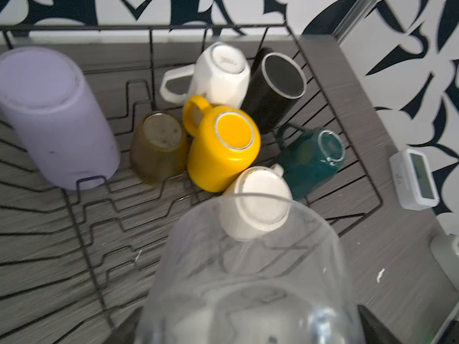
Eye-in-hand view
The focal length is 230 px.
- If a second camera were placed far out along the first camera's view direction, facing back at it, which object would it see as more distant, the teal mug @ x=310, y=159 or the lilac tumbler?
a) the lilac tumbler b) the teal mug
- a
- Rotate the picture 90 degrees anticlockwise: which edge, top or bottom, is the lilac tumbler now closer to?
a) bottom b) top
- a
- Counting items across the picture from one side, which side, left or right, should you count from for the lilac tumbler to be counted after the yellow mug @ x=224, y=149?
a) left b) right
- b
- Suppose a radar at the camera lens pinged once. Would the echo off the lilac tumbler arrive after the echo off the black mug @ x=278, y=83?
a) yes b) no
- b
